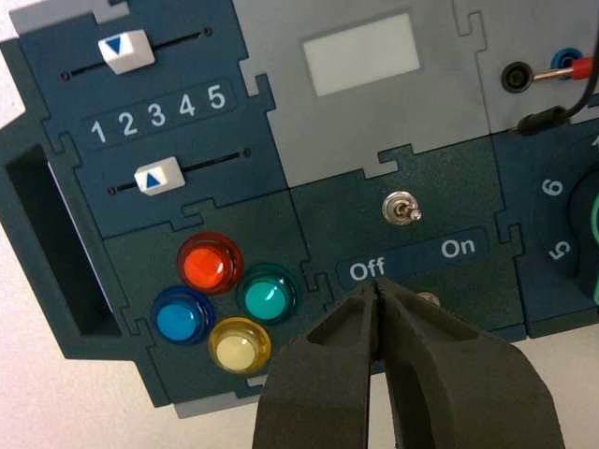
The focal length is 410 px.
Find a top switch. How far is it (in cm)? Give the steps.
Location: (126, 51)
Endpoints: (104, 58), (149, 44)
Apparent span = sqrt((149 - 104)^2 + (58 - 44)^2) = 47 px
Actual span ≈ 1.9 cm
Depth = focal length * actual span / apparent span = 410 * 1.9 / 47 = 16.6 cm
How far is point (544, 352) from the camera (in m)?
0.247
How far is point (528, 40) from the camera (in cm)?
18.2
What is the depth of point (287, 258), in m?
0.208
